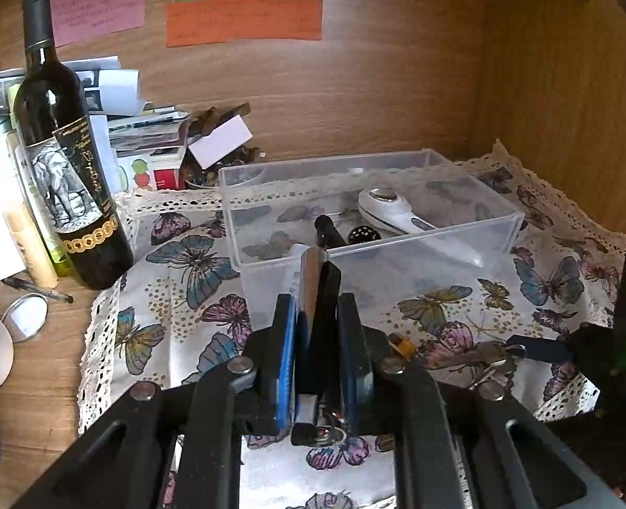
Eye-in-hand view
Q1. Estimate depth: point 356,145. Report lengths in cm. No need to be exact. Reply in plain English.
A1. Point 356,145 is at a depth of 48 cm.

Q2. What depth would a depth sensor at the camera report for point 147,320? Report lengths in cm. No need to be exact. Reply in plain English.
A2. The camera depth at point 147,320 is 24 cm.

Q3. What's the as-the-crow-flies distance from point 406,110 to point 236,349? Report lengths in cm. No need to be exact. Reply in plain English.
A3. The segment joining point 406,110 and point 236,349 has a length of 44 cm.

